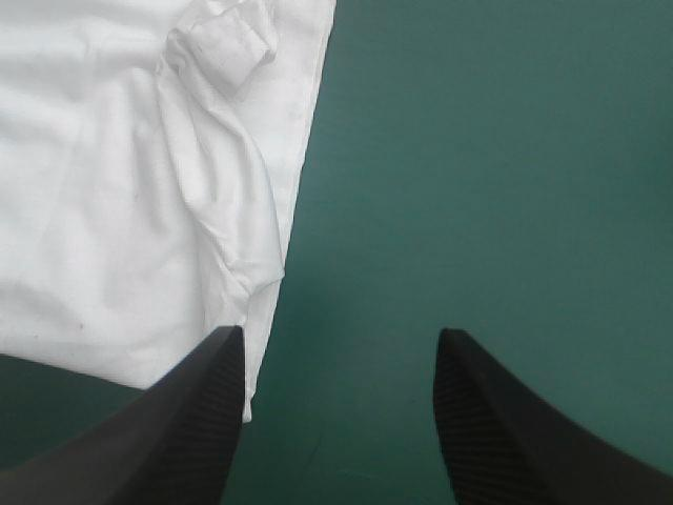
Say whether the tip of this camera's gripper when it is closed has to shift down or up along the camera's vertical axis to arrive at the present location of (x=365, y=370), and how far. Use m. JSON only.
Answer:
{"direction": "down", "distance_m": 0.056}

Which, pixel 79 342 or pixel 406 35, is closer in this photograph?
pixel 79 342

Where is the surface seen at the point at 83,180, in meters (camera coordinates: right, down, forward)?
(-0.147, -0.028, 0.305)

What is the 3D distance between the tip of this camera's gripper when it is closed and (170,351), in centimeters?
19.9

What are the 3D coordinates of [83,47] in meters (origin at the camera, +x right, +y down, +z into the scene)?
(-0.152, -0.109, 0.317)

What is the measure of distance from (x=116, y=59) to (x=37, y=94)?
0.049 metres

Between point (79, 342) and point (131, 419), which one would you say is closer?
point (131, 419)

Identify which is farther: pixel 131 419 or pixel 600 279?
pixel 600 279

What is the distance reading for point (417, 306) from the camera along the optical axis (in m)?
0.327

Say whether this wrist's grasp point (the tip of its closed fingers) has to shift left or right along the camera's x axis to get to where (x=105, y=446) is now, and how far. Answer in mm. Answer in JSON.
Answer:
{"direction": "left", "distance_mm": 33}

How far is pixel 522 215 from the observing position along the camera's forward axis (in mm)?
341

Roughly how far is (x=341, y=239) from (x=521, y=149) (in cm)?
13.4

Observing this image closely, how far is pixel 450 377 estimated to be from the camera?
0.108 m

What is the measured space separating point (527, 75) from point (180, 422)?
33.8 centimetres

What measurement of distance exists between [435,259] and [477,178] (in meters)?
0.060

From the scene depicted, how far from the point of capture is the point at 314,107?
332 millimetres

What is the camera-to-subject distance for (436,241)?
1.091ft

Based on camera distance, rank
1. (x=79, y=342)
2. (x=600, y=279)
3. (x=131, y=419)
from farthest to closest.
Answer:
(x=600, y=279), (x=79, y=342), (x=131, y=419)

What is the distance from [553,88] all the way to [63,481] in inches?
14.26

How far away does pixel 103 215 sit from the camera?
0.301 meters

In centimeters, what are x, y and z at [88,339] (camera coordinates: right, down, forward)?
(-13.4, 6.1, 28.5)

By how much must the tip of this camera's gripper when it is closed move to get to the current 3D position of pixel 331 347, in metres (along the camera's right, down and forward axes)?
(-0.004, 0.041, 0.196)

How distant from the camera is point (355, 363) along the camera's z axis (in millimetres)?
320

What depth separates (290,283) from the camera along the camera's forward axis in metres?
0.319

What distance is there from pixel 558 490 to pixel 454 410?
4.4 cm

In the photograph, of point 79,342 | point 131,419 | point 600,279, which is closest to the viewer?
point 131,419

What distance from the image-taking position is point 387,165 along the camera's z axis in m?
0.333
